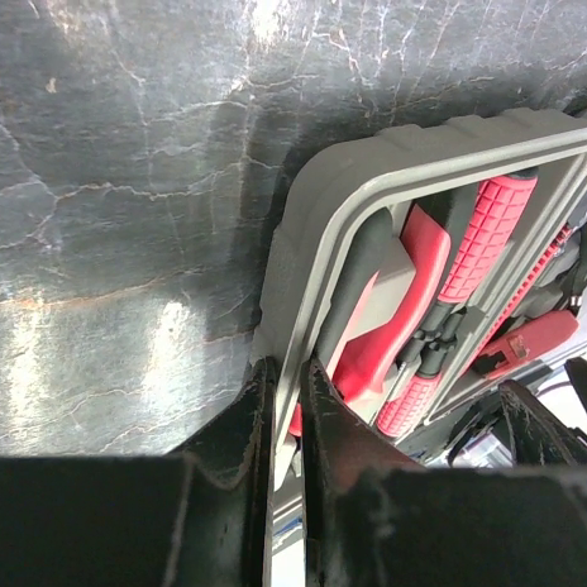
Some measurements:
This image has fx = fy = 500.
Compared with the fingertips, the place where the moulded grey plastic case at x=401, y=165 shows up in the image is higher.
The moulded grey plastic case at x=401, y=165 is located 7 cm from the end effector's fingertips.
